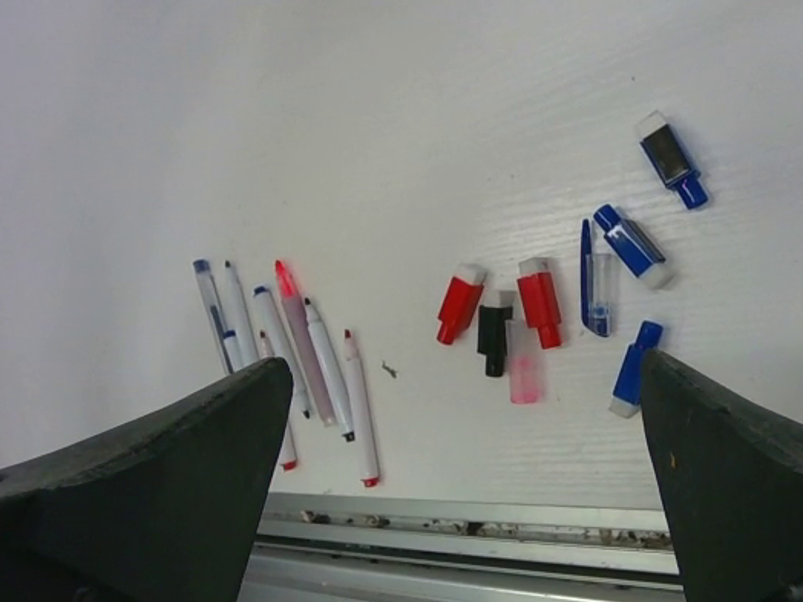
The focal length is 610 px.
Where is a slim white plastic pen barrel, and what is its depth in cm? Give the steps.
Pixel: (353, 363)
Endpoints: (347, 330), (372, 485)
Apparent size = √((372 - 347)² + (485 - 330)²) = 157 px
True size ≈ 8.8 cm
Distance = focal length × true size / apparent size = 610 × 8.8 / 157 = 34.2 cm
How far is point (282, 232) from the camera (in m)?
0.37
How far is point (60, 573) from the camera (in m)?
0.07
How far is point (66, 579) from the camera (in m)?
0.07
